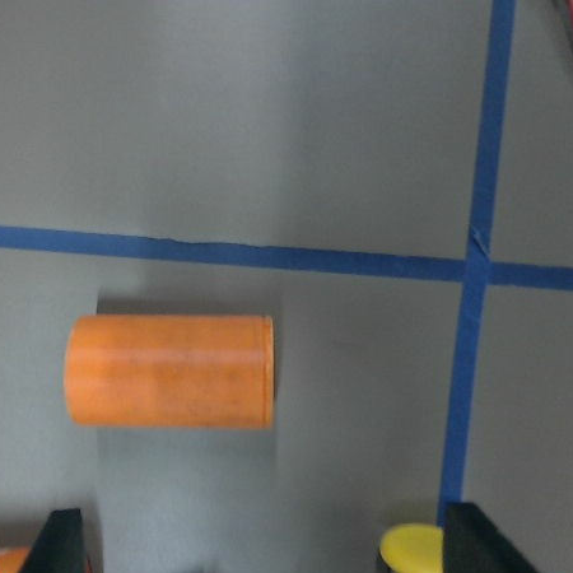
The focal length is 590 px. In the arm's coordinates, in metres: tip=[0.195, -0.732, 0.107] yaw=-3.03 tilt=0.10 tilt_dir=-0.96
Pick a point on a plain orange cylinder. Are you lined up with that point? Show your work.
Plain orange cylinder: pixel (136, 369)
Where the gripper would land: (252, 425)
Gap right in the picture: about -0.045 m
Gap up in the picture: about 0.032 m
Picture right, in the arm's axes = (cos(yaw), sin(yaw)) = (cos(-3.03), sin(-3.03)) = (-0.994, -0.111)
Picture up, in the arm's axes = (-sin(yaw), cos(yaw)) = (0.111, -0.994)
Move = gap right * picture right + gap up * picture up = -0.045 * (-0.994, -0.111) + 0.032 * (0.111, -0.994) = (0.048, -0.027) m
Target = tip + move = (0.195, -0.732) + (0.048, -0.027) = (0.243, -0.759) m
Length of the move = sqrt(0.048^2 + (-0.027)^2) = 0.055 m
Lined up (within 0.02 m)? 0.055 >= 0.02, so no
